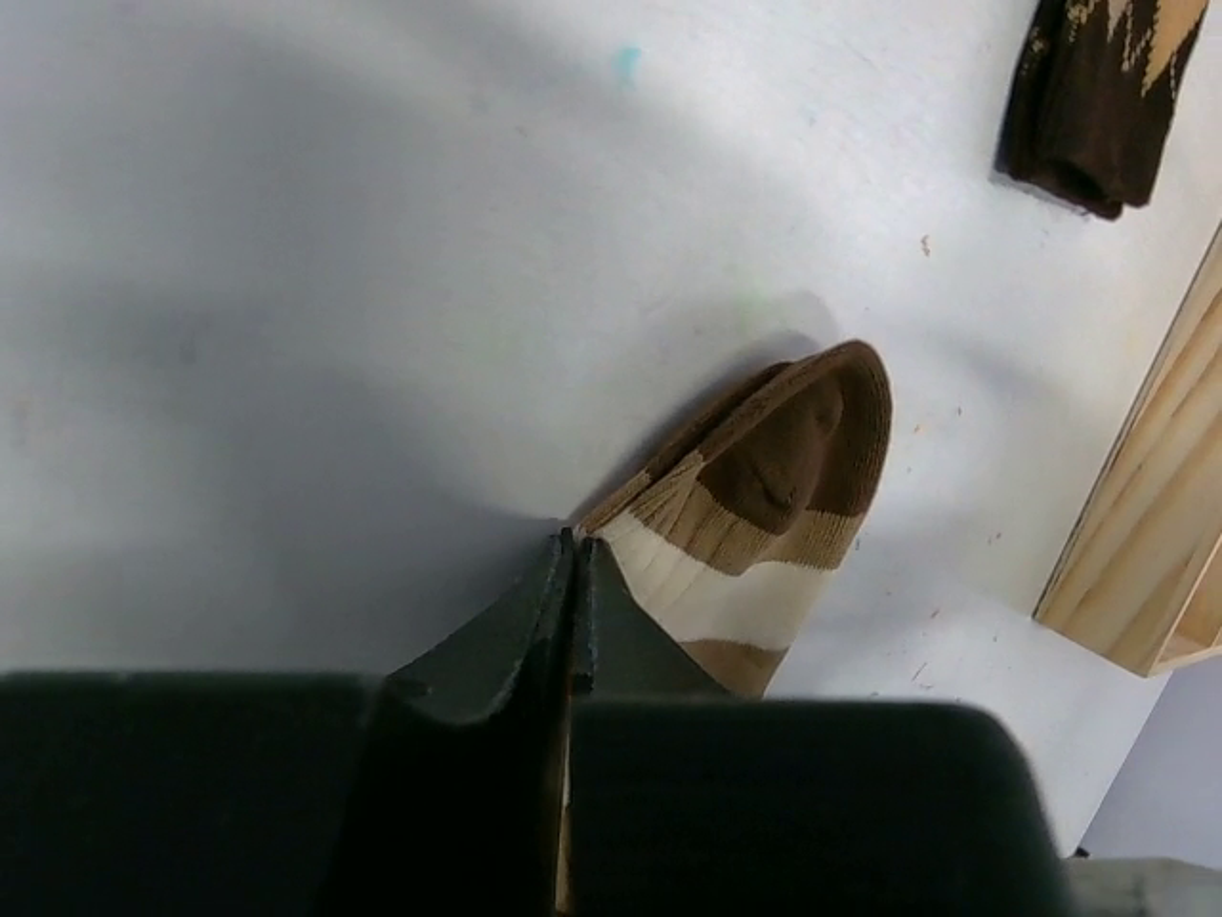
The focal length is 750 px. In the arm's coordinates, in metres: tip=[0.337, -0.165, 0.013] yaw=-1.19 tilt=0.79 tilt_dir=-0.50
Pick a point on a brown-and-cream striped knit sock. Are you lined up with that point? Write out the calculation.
Brown-and-cream striped knit sock: pixel (728, 533)
Where the gripper would land if lowered straight down: (562, 540)
Error right in the picture ≈ 0.046 m
Error up in the picture ≈ -0.012 m
Picture right, in the arm's axes = (cos(yaw), sin(yaw)) = (cos(-1.19), sin(-1.19)) = (0.372, -0.928)
Picture up, in the arm's axes = (-sin(yaw), cos(yaw)) = (0.928, 0.372)
Move = error right × picture right + error up × picture up = 0.046 × (0.372, -0.928) + (-0.012) × (0.928, 0.372) = (0.006, -0.047) m
New position = tip + move = (0.337, -0.165) + (0.006, -0.047) = (0.343, -0.212) m
Length of the move = √(0.006² + (-0.047)²) = 0.047 m
Lined up (within 0.02 m)? 0.047 ≥ 0.02, so no
